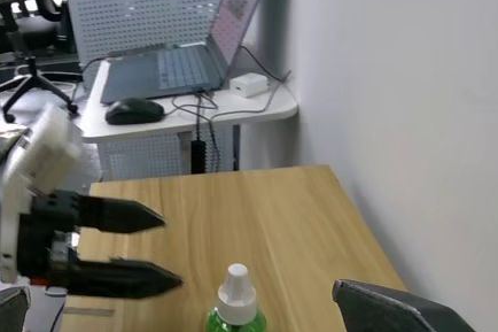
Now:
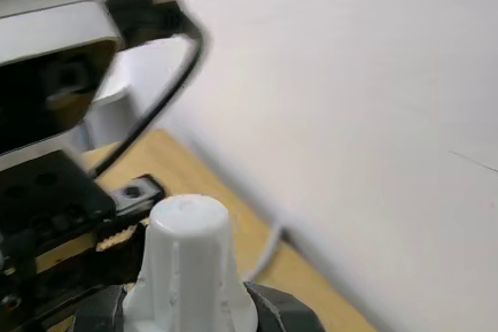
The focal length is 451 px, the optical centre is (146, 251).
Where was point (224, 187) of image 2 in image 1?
[379, 251]
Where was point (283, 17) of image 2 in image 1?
out of view
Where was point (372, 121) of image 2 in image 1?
out of view
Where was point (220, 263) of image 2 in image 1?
moved
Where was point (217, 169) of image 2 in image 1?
[376, 227]
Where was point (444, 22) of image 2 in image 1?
out of view
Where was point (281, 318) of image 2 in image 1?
on the gripper
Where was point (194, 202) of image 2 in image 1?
moved
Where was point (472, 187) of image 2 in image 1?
out of view
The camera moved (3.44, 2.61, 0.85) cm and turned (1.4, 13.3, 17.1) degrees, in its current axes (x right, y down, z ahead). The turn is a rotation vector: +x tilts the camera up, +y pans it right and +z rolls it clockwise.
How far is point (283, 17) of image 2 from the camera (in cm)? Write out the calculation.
Match in image 1: out of view, so can't triangulate
Depth ≈ 30.1 cm
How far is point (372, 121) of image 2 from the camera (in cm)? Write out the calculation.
Match in image 1: out of view, so can't triangulate
Depth ≈ 25.5 cm
